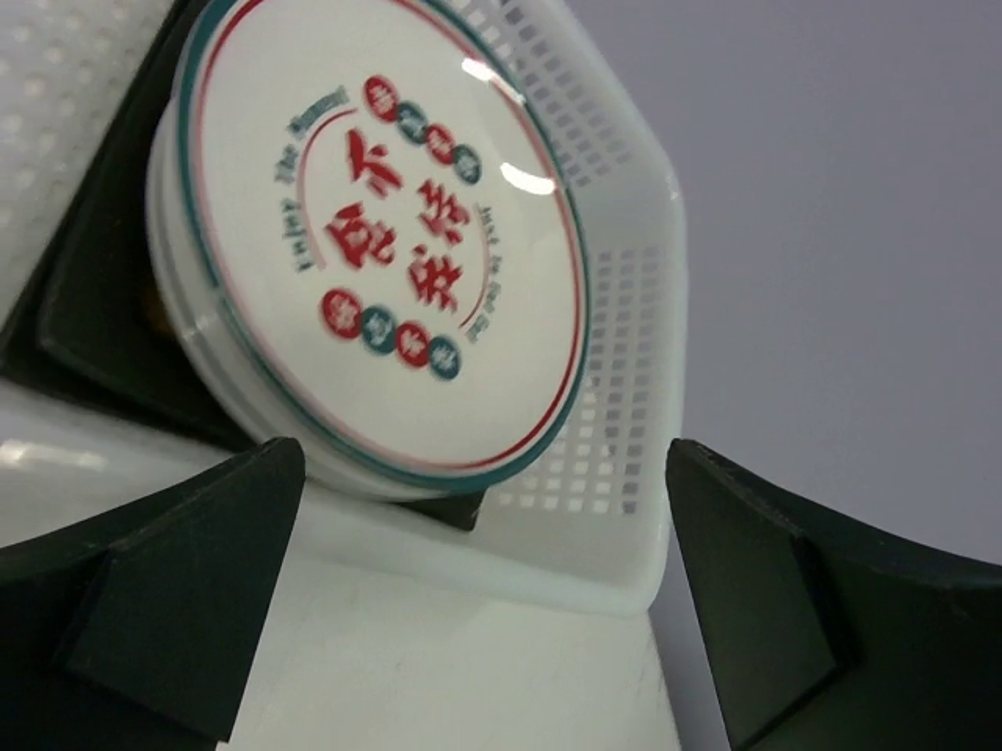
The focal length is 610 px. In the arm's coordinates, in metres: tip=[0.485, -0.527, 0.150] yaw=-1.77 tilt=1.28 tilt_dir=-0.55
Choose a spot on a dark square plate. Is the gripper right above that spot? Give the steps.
Dark square plate: at (94, 313)
Spot straight below the gripper: (358, 464)
Offset right in the picture ≈ -0.064 m
Offset up in the picture ≈ 0.039 m
Picture right, in the arm's axes = (cos(yaw), sin(yaw)) = (cos(-1.77), sin(-1.77)) = (-0.198, -0.980)
Picture up, in the arm's axes = (-sin(yaw), cos(yaw)) = (0.980, -0.198)
Move = offset right × picture right + offset up × picture up = -0.064 × (-0.198, -0.980) + 0.039 × (0.980, -0.198) = (0.051, 0.055) m
New position = tip + move = (0.485, -0.527) + (0.051, 0.055) = (0.536, -0.472) m
Length of the move = √(0.051² + 0.055²) = 0.075 m
Lined up (within 0.02 m)? 0.075 ≥ 0.02, so no
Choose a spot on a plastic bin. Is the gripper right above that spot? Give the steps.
Plastic bin: at (627, 360)
Spot straight below the gripper: (358, 464)
Offset right in the picture ≈ 0.175 m
Offset up in the picture ≈ 0.069 m
Picture right, in the arm's axes = (cos(yaw), sin(yaw)) = (cos(-1.77), sin(-1.77)) = (-0.198, -0.980)
Picture up, in the arm's axes = (-sin(yaw), cos(yaw)) = (0.980, -0.198)
Move = offset right × picture right + offset up × picture up = 0.175 × (-0.198, -0.980) + 0.069 × (0.980, -0.198) = (0.033, -0.185) m
New position = tip + move = (0.485, -0.527) + (0.033, -0.185) = (0.518, -0.712) m
Length of the move = √(0.033² + (-0.185)²) = 0.188 m
Lined up (within 0.02 m)? 0.188 ≥ 0.02, so no
